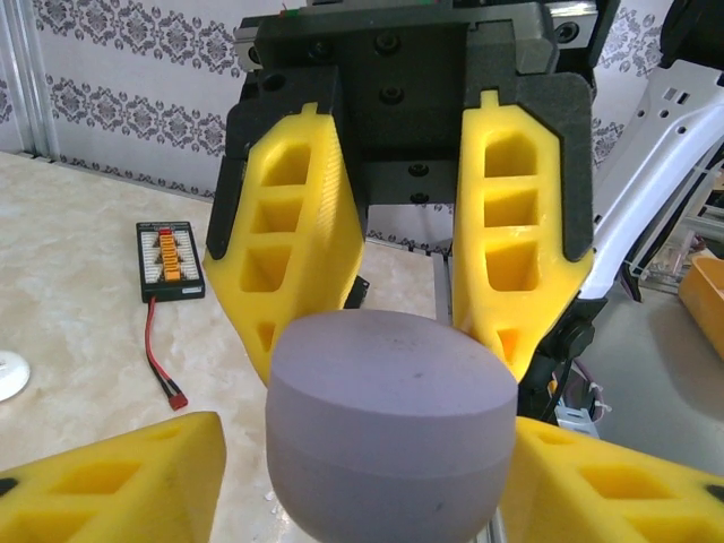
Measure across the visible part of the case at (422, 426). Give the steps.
Actual span: about 4.1 cm
Opposite edges: (266, 426), (515, 426)
Span in the image = 515 - 266 = 249 px
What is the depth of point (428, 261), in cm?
68.0
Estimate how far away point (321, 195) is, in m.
0.10
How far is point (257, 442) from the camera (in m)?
0.38
